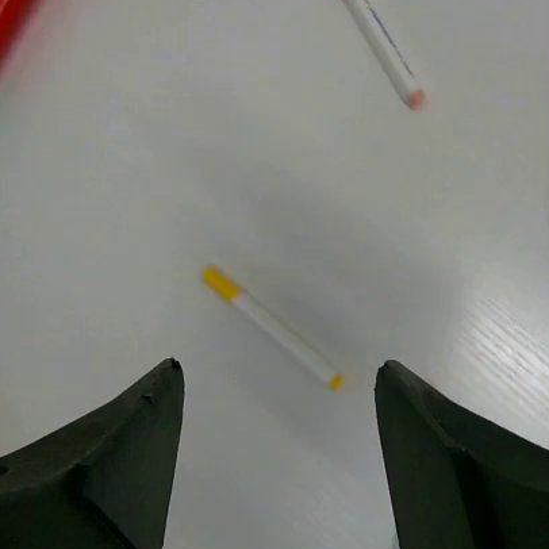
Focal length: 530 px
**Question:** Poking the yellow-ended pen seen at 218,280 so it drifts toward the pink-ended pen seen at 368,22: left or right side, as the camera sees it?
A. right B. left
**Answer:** B. left

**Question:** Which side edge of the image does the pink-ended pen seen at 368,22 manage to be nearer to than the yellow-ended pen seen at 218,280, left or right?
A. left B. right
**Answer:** B. right

